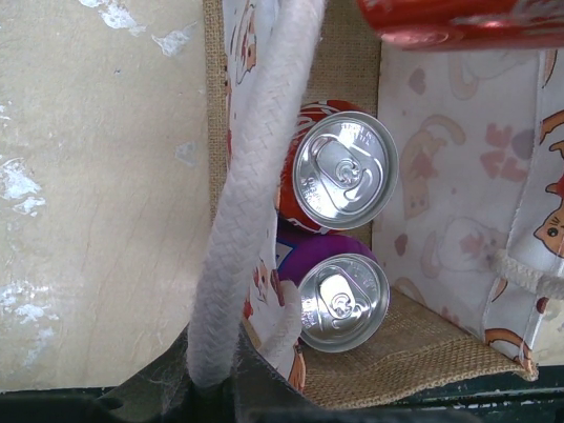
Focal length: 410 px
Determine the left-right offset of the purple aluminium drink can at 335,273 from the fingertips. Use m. Right 0.056 m
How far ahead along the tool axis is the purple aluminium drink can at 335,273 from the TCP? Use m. Approximately 0.049 m
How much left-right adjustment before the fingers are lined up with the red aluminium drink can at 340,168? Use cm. Right 5.5 cm
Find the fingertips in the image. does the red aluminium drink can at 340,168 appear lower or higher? Higher
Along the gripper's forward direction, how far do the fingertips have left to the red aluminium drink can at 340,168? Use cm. Approximately 7.4 cm
